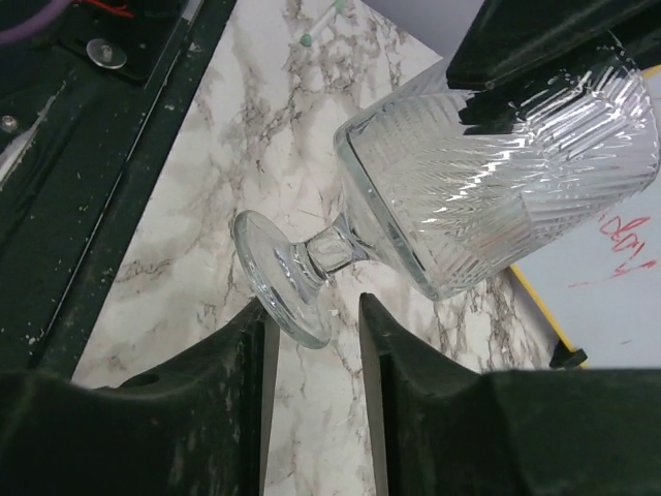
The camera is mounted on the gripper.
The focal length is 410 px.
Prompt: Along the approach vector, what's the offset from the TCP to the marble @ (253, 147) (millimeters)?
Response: The marble @ (253, 147) is 247 mm ahead.

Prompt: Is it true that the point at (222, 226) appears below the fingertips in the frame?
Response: No.

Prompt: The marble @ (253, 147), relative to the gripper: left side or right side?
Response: It's left for the marble @ (253, 147).

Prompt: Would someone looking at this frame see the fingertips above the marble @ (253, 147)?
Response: No.

